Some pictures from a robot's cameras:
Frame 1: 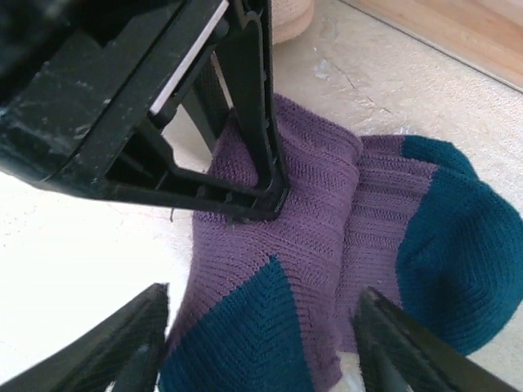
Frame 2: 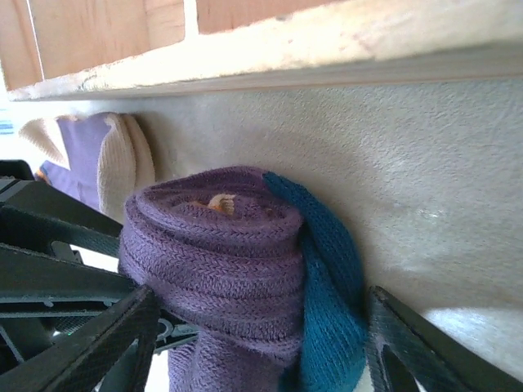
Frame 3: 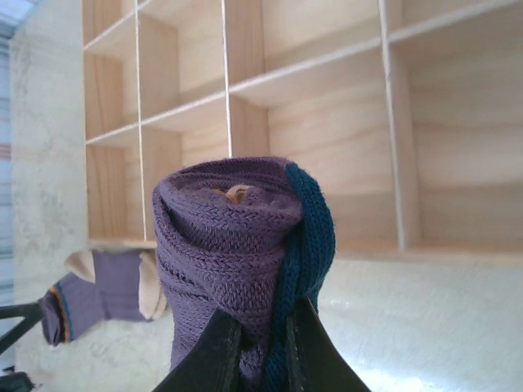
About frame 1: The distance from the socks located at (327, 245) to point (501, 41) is 120 millimetres.
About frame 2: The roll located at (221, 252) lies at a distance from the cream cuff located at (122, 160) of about 103 millimetres.
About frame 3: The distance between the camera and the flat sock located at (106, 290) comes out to 408 millimetres.
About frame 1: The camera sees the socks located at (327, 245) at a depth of 104 millimetres.
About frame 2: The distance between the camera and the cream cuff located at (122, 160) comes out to 160 millimetres.
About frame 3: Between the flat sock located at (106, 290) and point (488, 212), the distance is 412 millimetres.
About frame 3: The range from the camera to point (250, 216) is 80 millimetres.
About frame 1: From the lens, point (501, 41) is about 136 millimetres away.
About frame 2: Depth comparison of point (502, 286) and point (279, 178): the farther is point (279, 178).
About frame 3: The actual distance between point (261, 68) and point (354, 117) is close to 93 millimetres.
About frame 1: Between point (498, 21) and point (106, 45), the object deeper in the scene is point (498, 21).
